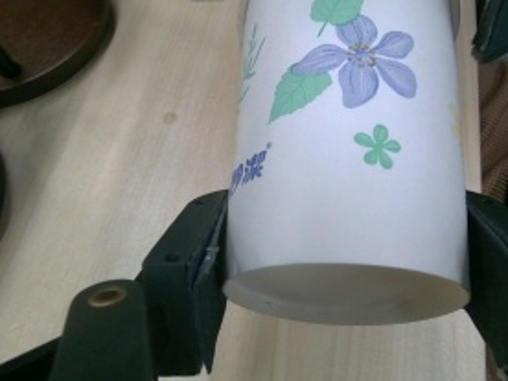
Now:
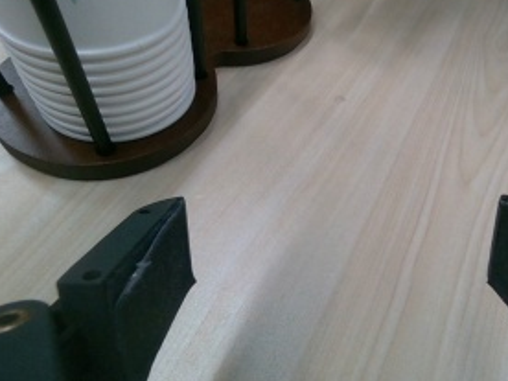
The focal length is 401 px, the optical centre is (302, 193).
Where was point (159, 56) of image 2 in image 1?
out of view
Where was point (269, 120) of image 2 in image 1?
[84, 179]
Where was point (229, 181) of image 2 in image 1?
[49, 290]
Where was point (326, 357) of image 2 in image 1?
out of view
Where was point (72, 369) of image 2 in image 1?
on the gripper
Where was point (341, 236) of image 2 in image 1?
hidden
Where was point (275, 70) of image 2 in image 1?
[76, 96]
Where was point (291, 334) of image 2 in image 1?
out of view
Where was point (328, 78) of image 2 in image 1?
[150, 88]
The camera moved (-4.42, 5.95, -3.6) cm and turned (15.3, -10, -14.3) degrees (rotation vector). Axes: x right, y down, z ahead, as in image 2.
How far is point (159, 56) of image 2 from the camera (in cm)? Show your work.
In image 1: out of view, so can't triangulate
Depth by eye ≈ 15.8 cm
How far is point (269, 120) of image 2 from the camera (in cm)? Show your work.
In image 1: (84, 179)
Lens distortion: small
Without the rotation = (84, 179) rotated by (-15.3, 10, 14.3) degrees = (162, 241)
Disparity in y = 241 − 120 = 121 px
Pixels from centre = 241 − 193 = 48 px
Depth = (focal length × move down − pixels from centre × move ahead) / disparity = (401 × 5.95 − 48 × (-3.6)) / 121 = (2385.95 − (-172.8)) / 121 = 2558.75 / 121 = 21.1 cm
